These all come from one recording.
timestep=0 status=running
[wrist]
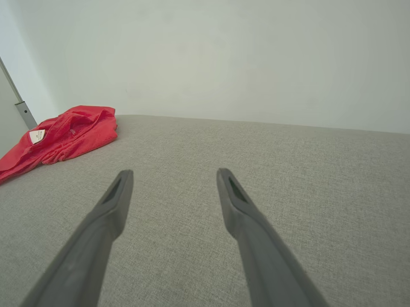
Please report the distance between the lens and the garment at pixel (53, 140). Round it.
37 centimeters
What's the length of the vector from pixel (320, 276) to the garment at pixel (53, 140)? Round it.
45 centimeters
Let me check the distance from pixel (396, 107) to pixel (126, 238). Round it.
56 centimeters
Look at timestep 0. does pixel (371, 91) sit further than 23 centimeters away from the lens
yes
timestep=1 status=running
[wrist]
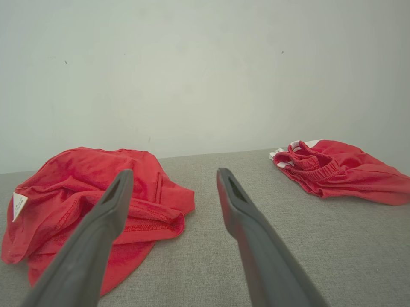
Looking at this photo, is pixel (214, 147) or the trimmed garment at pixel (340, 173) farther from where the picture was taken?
pixel (214, 147)
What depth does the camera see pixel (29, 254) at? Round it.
18 centimeters
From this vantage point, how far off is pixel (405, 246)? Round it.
23 centimeters
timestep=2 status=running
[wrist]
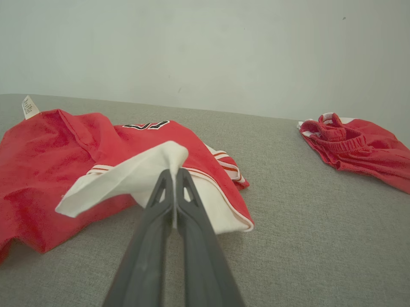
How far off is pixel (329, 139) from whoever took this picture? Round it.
33 centimeters
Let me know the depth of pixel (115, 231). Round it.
19 centimeters
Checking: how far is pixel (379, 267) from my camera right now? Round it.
19 centimeters
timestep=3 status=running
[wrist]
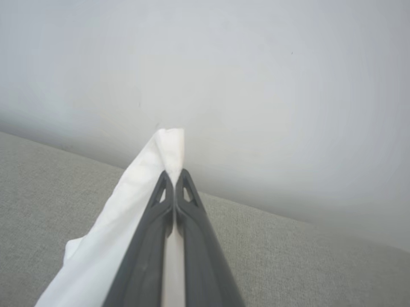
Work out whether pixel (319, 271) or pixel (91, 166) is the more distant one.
pixel (91, 166)
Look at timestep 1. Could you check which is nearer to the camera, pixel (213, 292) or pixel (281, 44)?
pixel (213, 292)
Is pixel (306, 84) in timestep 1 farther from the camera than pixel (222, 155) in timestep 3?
yes
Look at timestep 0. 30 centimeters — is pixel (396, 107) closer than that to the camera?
no
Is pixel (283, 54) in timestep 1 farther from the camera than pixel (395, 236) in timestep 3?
yes
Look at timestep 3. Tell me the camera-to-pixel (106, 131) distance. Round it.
40 centimeters
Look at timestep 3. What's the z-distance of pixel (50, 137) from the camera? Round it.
45 centimeters
